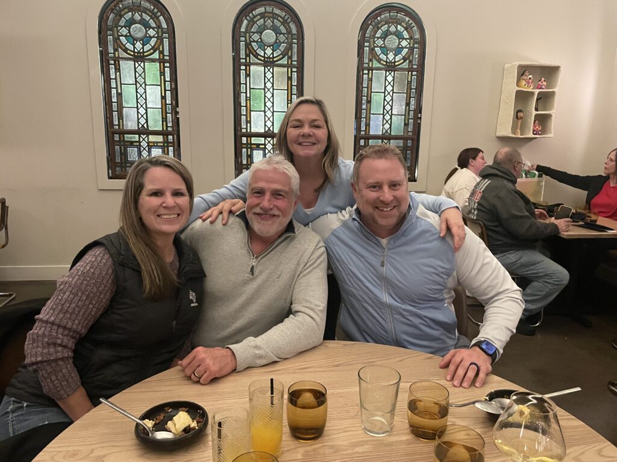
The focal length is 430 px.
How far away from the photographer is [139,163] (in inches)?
59.9

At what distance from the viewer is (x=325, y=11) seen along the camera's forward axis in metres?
4.42

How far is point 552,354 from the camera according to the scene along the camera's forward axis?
3.18m

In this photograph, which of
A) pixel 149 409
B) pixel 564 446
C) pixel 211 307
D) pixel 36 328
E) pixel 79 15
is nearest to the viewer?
pixel 564 446

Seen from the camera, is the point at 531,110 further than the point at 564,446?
Yes

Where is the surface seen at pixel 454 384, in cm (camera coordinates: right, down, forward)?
(40, 42, 118)

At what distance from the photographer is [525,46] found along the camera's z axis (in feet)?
15.3

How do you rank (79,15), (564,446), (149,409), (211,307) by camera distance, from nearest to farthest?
1. (564,446)
2. (149,409)
3. (211,307)
4. (79,15)

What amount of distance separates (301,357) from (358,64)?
3.95 m

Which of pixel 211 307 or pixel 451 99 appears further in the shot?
pixel 451 99

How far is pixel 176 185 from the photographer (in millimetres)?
1525

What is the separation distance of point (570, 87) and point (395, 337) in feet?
15.1

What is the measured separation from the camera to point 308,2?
4.38 m

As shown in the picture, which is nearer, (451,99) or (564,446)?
(564,446)

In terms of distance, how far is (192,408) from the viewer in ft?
3.36

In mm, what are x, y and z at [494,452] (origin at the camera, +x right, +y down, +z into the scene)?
(402, 477, 924)

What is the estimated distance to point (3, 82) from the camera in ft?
13.9

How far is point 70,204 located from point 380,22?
3815 mm

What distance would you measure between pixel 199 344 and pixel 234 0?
3.86 m

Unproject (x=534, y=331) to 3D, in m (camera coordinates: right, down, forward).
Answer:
(1.86, 0.82, 3.52)

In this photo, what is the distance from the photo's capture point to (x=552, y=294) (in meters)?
3.41

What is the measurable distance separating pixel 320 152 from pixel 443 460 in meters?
1.62

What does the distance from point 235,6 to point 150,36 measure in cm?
93
